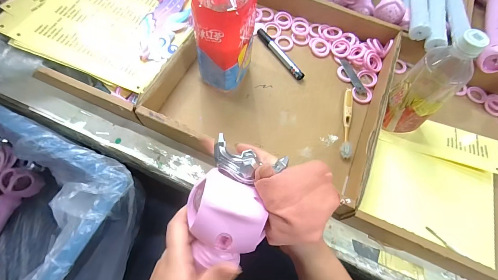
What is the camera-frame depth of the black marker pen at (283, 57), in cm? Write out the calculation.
Edges: (258, 29), (302, 79)
Real span parallel to the image plane ~ 12.8 cm
Span in pixels = sqrt((302 - 258)**2 + (79 - 29)**2) = 67 px
Focal length ~ 260 px
Depth = focal length * real span / span in pixels = 260 * 12.8 / 67 = 49.7 cm
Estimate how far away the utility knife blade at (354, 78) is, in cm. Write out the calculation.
Edges: (342, 58), (363, 94)
Real span parallel to the image plane ~ 8.0 cm
Span in pixels = sqrt((363 - 342)**2 + (94 - 58)**2) = 42 px
Depth = focal length * real span / span in pixels = 260 * 8.0 / 42 = 49.5 cm
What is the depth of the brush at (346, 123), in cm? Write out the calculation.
Edges: (347, 88), (345, 159)
Real span parallel to the image plane ~ 12.3 cm
Span in pixels = sqrt((347 - 345)**2 + (159 - 88)**2) = 71 px
Depth = focal length * real span / span in pixels = 260 * 12.3 / 71 = 45.0 cm
